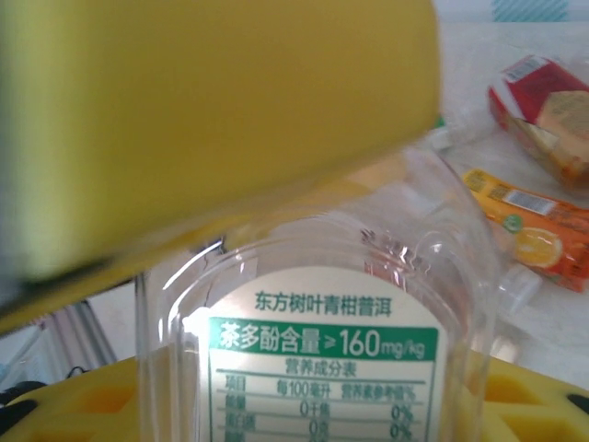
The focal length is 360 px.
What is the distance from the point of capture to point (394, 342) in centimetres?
5.4

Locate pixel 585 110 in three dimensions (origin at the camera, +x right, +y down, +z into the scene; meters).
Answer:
(0.253, -0.096, 0.306)

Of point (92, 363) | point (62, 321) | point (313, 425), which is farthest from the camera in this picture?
point (62, 321)

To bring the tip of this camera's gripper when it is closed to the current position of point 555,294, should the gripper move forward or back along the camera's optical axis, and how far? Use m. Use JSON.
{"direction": "forward", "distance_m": 0.215}

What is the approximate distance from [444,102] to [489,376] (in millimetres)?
470

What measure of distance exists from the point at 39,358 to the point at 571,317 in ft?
2.576

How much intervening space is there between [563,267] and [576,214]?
43 mm

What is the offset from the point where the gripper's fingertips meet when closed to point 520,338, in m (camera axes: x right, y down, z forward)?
(0.194, 0.064, 0.212)

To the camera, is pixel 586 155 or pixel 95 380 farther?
pixel 586 155

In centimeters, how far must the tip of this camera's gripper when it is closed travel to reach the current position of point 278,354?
4.1

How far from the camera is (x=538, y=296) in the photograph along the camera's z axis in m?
0.312

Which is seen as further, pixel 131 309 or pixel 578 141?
pixel 131 309

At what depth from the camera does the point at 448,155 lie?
42.5 cm

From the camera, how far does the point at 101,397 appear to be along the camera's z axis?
0.070 metres

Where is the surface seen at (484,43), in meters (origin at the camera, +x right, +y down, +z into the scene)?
(0.263, -0.242, 0.485)

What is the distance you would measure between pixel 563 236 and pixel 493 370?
0.261 meters

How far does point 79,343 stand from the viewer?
1.991ft

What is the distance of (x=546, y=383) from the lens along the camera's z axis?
0.065m

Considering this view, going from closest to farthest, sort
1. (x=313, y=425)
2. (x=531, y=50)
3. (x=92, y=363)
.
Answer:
(x=313, y=425), (x=531, y=50), (x=92, y=363)

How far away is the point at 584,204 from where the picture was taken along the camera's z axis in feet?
1.045

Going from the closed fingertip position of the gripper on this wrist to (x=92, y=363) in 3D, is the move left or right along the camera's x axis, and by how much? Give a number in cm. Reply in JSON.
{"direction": "left", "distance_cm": 31.4}

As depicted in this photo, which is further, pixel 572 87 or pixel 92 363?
pixel 92 363

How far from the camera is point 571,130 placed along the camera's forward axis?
30.6 cm

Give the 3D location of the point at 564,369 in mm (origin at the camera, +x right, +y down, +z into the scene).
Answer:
(215, 115, 280)

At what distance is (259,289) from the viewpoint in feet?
0.181

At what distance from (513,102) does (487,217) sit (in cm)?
13.0
